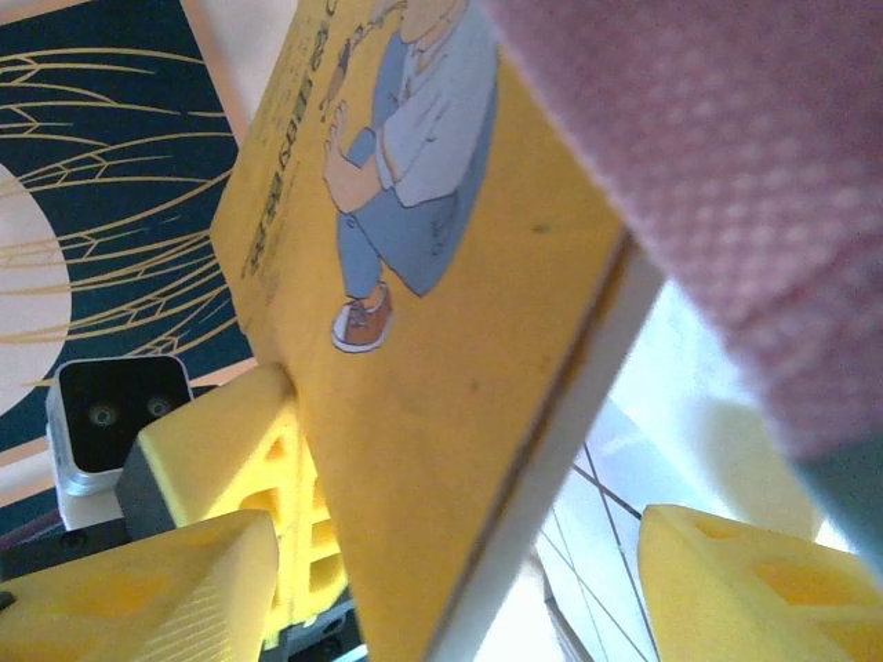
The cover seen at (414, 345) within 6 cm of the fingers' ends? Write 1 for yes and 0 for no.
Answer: 1
